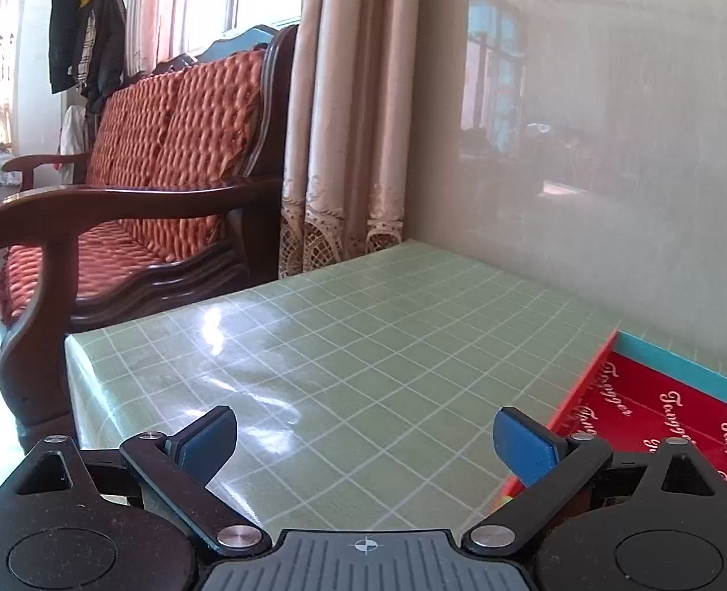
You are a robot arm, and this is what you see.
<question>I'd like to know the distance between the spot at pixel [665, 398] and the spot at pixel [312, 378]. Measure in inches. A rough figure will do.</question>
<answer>12 inches</answer>
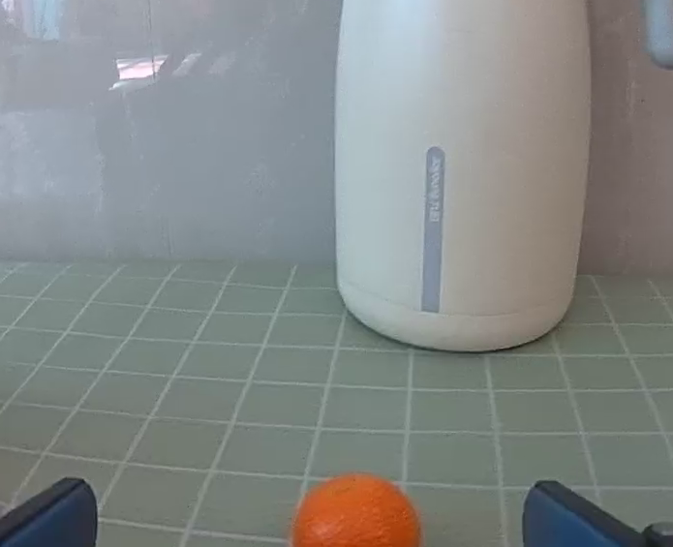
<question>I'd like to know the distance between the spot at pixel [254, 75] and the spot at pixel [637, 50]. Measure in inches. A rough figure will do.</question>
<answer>9 inches</answer>
